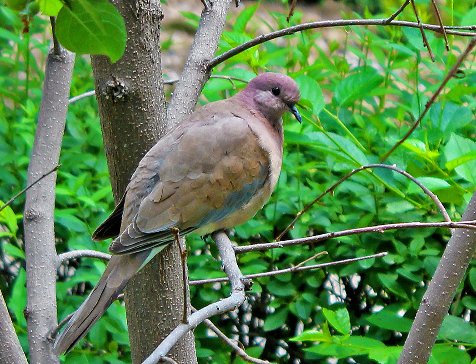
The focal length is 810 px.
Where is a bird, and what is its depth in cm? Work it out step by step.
Location: (192, 186)
Opposite edges: (53, 348), (293, 80)
Span in the image = sqrt((293 - 53)**2 + (348 - 80)**2) = 360 px
True span ~ 24.0 cm
Depth = focal length * true span / span in the image = 810 * 24.0 / 360 = 54.0 cm
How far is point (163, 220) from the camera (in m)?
0.524
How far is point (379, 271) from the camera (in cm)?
61.1
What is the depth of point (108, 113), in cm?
47.7
